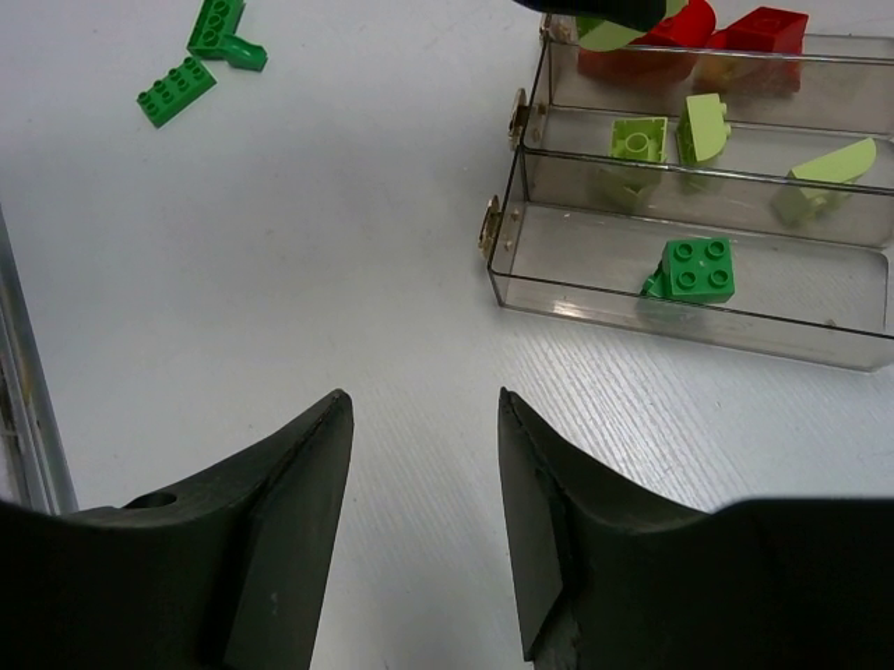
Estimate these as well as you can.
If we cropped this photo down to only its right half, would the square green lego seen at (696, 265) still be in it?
yes
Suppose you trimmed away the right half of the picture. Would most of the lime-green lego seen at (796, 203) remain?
no
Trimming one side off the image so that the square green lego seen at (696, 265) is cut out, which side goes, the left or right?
right
